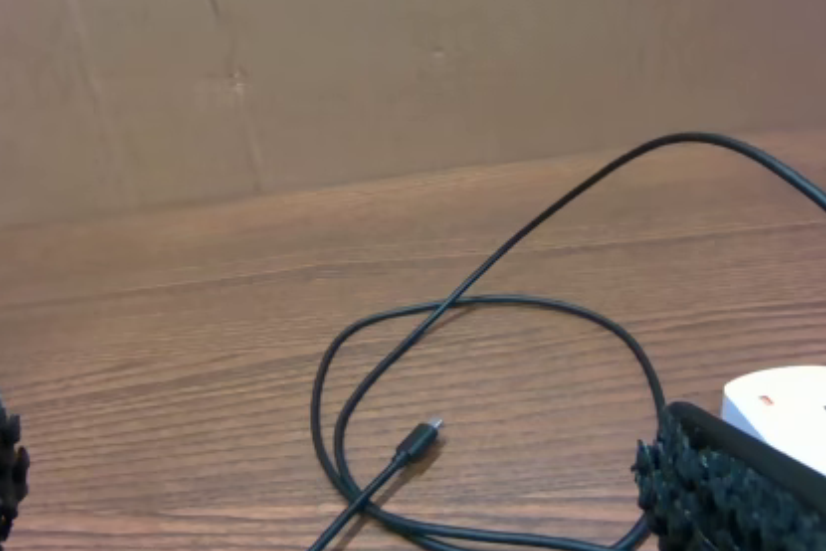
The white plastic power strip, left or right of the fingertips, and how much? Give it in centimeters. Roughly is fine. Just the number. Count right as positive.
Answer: 20
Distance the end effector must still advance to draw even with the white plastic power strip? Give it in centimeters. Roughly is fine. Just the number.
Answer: 14
